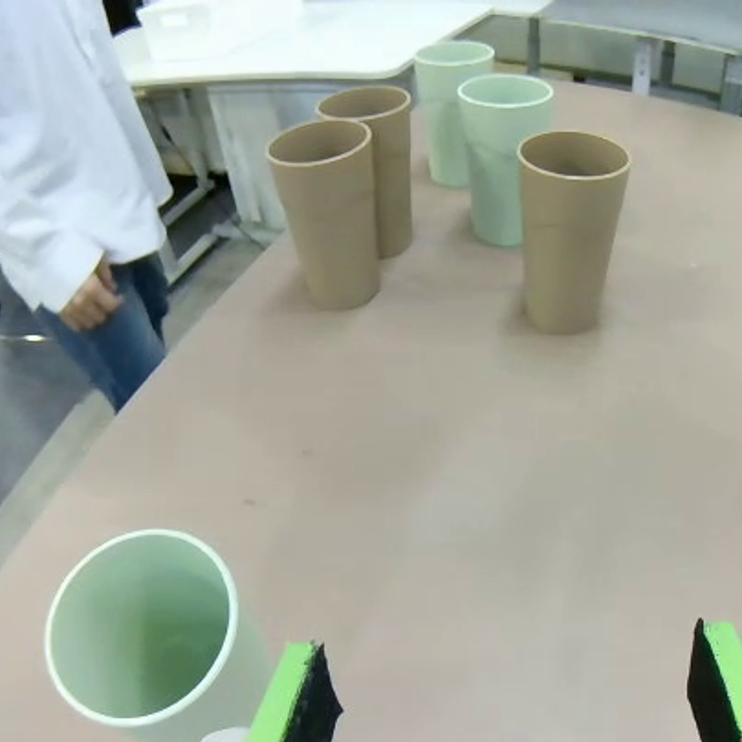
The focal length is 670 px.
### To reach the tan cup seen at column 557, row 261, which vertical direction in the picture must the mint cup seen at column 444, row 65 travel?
down

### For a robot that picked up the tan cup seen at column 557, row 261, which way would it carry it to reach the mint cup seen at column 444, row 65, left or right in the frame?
left

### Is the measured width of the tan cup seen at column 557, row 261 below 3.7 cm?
no

